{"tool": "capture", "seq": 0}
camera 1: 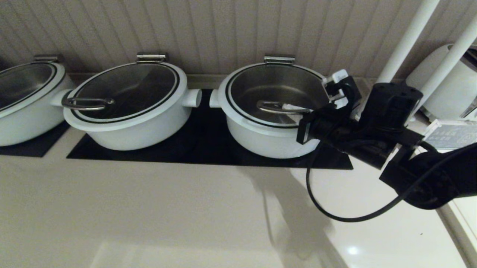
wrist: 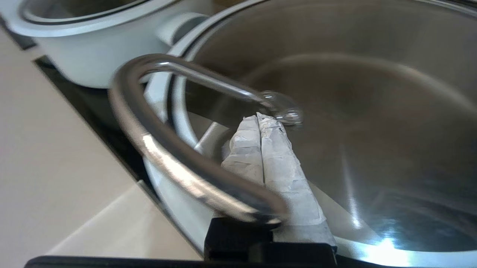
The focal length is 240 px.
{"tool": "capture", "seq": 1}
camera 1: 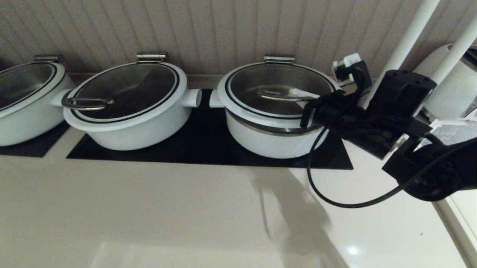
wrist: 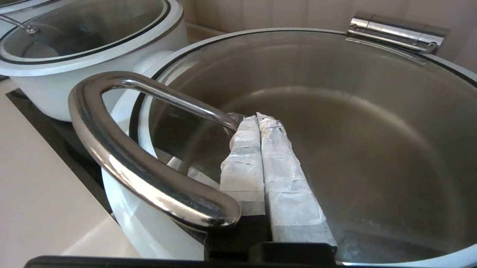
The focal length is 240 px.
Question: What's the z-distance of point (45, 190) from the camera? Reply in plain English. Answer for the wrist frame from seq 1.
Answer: The camera's distance to point (45, 190) comes out to 32.0 cm.

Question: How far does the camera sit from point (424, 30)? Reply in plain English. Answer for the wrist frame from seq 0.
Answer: The z-distance from the camera to point (424, 30) is 27.9 cm.

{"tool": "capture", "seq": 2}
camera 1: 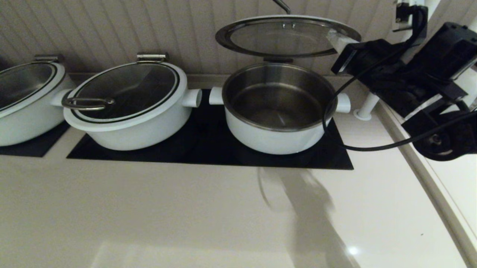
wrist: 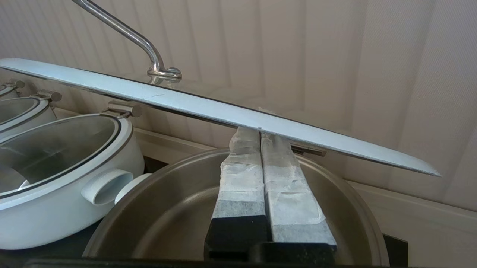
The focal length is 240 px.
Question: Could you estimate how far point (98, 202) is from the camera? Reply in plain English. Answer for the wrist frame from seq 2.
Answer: Seen from the camera, point (98, 202) lies at a depth of 39.8 cm.

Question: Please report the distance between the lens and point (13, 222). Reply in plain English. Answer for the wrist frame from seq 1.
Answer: Point (13, 222) appears at a camera distance of 29.0 cm.

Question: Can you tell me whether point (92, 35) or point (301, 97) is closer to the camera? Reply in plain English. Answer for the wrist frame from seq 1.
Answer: From the camera's viewpoint, the closer of point (92, 35) and point (301, 97) is point (301, 97).

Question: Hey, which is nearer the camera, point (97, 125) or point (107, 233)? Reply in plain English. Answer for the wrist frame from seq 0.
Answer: Checking point (97, 125) against point (107, 233), the one with less depth is point (107, 233).

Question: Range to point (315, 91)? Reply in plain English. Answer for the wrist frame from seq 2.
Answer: The scene depth at point (315, 91) is 39.1 cm.

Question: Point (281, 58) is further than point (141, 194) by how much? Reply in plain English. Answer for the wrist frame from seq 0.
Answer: How much farther point (281, 58) is than point (141, 194) from the camera: 6.4 cm.

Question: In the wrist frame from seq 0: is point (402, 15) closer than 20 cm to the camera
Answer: No

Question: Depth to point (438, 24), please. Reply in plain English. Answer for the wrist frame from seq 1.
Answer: Point (438, 24) lies at roughly 30.9 cm from the camera.

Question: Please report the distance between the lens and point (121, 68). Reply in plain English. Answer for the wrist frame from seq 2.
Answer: The photo places point (121, 68) at a depth of 61.5 cm.

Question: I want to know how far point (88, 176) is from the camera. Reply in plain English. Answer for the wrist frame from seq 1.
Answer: The z-distance from the camera to point (88, 176) is 33.3 cm.

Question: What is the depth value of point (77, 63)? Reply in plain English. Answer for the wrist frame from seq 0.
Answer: Point (77, 63) sits 36.5 cm from the camera.

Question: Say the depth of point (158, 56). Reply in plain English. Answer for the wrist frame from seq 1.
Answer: Point (158, 56) is at a depth of 37.0 cm.

